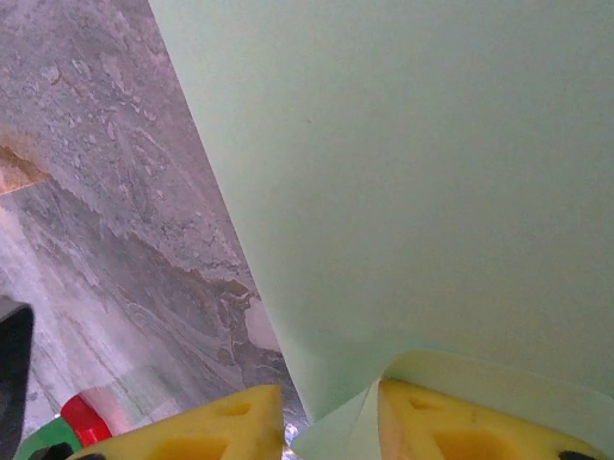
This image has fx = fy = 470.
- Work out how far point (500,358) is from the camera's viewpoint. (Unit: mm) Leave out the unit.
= 69
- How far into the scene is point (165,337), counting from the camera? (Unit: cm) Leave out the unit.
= 17.7
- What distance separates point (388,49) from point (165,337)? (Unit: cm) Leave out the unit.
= 14.7
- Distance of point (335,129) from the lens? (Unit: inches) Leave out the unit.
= 2.9
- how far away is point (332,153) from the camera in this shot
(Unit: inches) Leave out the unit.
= 3.0
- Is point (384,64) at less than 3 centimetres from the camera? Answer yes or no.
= No
